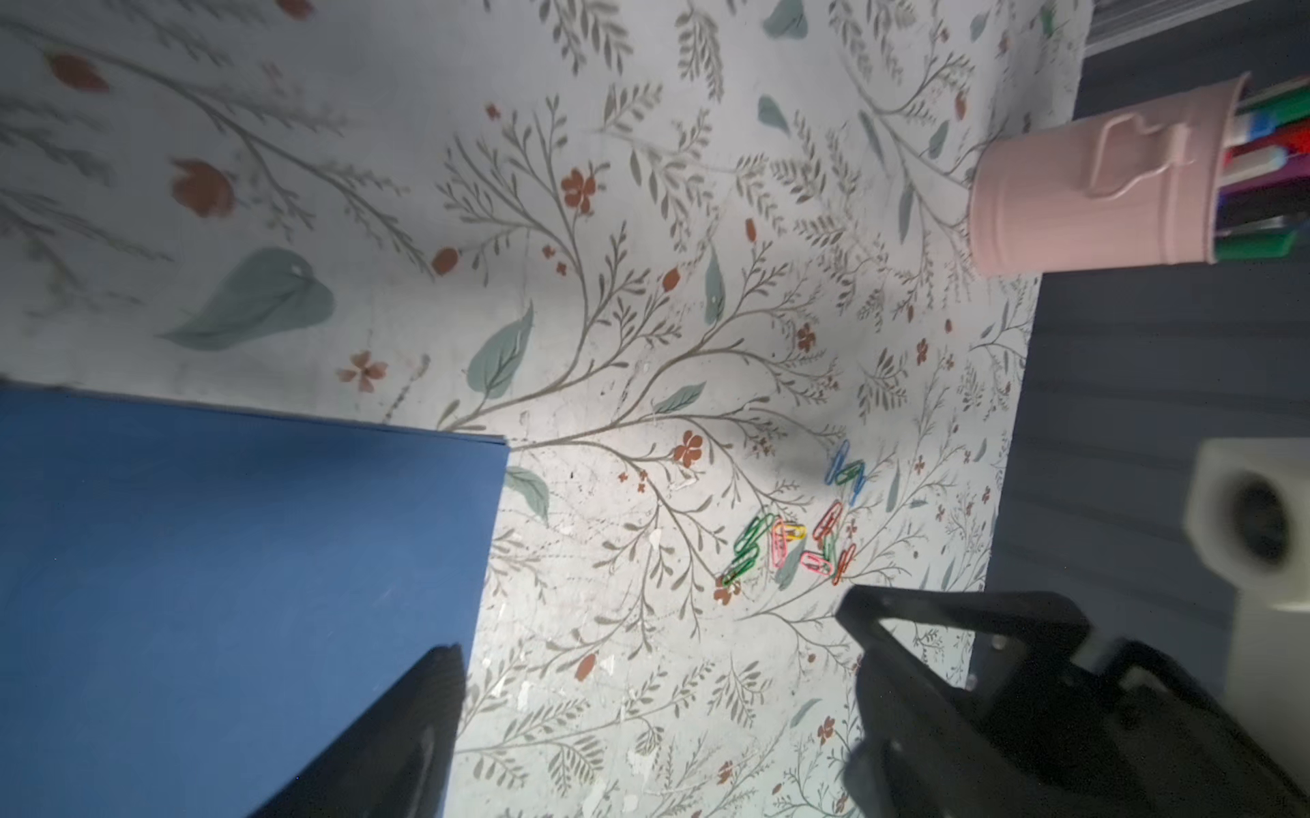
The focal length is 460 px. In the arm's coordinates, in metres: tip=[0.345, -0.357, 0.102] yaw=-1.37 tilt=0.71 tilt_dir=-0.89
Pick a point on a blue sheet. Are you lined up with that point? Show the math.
Blue sheet: pixel (239, 564)
Spot straight below the gripper: (509, 530)
Offset right in the picture ≈ -0.071 m
Offset up in the picture ≈ 0.009 m, ignoring height (the point only appears below the landing spot because of the viewpoint)
Picture right, in the arm's axes = (cos(yaw), sin(yaw)) = (cos(-1.37), sin(-1.37)) = (0.199, -0.980)
Picture up, in the arm's axes = (-sin(yaw), cos(yaw)) = (0.980, 0.199)
Move = offset right * picture right + offset up * picture up = -0.071 * (0.199, -0.980) + 0.009 * (0.980, 0.199) = (-0.005, 0.071) m
Goal = tip + move = (0.345, -0.357) + (-0.005, 0.071) = (0.340, -0.286) m
Length of the move = sqrt((-0.005)^2 + 0.071^2) = 0.071 m
Lined up (within 0.02 m)? 0.071 >= 0.02, so no
